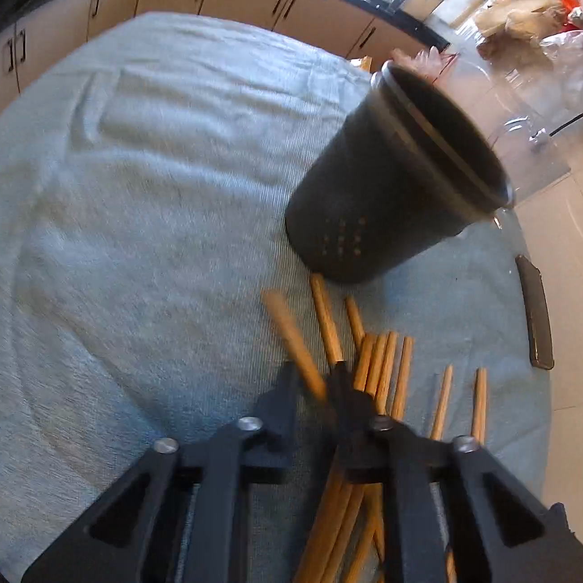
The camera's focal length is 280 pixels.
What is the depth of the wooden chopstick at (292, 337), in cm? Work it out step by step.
True span ≈ 6.2 cm
Opposite edges: (268, 289), (324, 401)
Span in the image = √((324 − 268)² + (401 − 289)²) = 125 px
Distance = focal length × true span ÷ span in the image = 280 × 6.2 ÷ 125 = 13.9 cm
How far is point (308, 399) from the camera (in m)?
0.131
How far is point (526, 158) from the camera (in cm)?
28.3
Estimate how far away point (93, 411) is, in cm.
8.2
